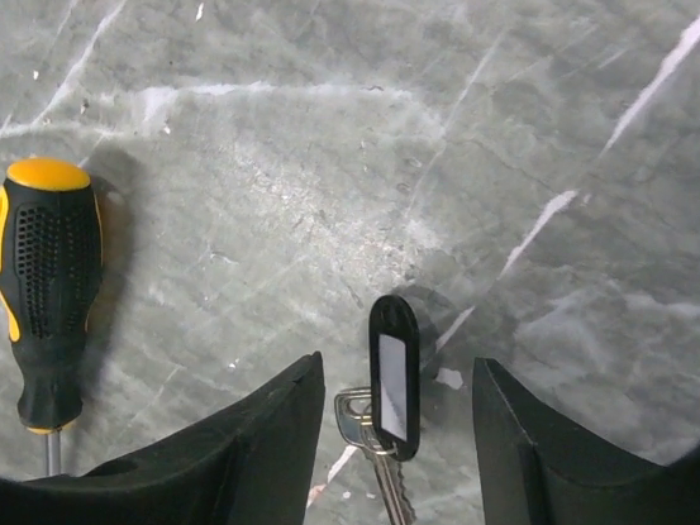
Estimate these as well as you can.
[request] Would a right-to-left scan of this photo reach the screwdriver at 46,214 before the silver key at 352,418? Answer in JSON.
[reply] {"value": "no"}
[request] Should I advise someone starting from the screwdriver at 46,214 to search to the right in the image for the silver key at 352,418? Answer in JSON.
[reply] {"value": "yes"}
